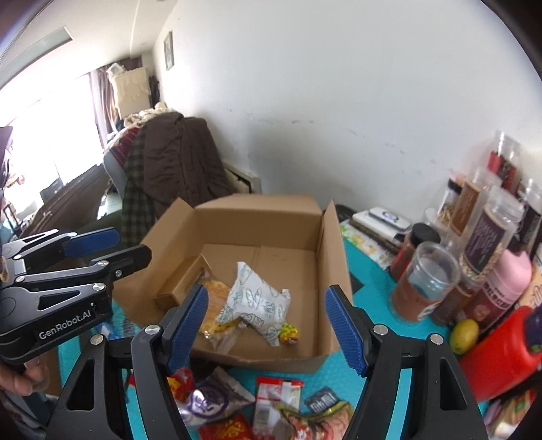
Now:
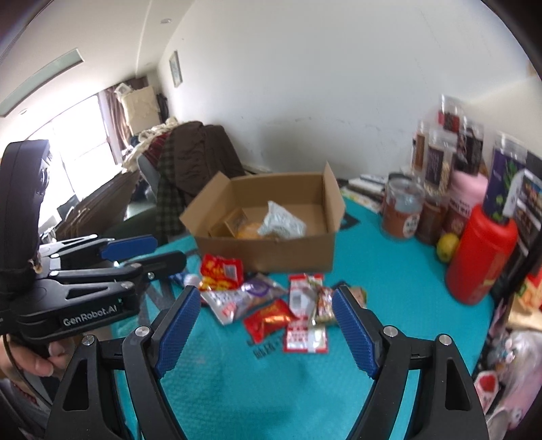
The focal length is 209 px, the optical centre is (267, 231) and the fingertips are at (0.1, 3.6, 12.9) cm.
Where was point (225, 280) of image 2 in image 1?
[173, 378]
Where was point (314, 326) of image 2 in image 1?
out of view
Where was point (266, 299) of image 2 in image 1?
[222, 415]
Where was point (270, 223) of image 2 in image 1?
[236, 306]
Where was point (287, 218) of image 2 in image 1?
[262, 297]
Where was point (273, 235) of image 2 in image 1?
[240, 321]
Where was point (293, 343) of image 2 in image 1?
out of view
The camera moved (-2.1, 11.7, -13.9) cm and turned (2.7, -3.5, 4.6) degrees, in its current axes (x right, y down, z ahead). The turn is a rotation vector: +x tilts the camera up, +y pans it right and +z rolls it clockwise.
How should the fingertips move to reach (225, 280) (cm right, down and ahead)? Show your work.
In image 1: (173, 378)
Lens distortion: too large to triangulate
Depth by eye ~ 32.9 cm
Right of the camera ~ -6.9 cm
Down from the camera ~ 8.1 cm
From the fingertips = (right, down, depth) - fingertips = (-6.9, 8.1, 32.9) - (0.1, 3.6, 12.9) = (-7.0, 4.5, 20.0) cm
Between the fingers? no
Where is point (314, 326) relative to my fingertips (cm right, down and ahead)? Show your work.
In image 1: out of view, so can't triangulate
Depth by eye ~ 26.1 cm
Right of the camera ~ 6.4 cm
Down from the camera ~ 13.1 cm
From the fingertips = (right, down, depth) - fingertips = (6.4, 13.1, 26.1) - (0.1, 3.6, 12.9) = (6.3, 9.5, 13.2) cm
Between the fingers? no
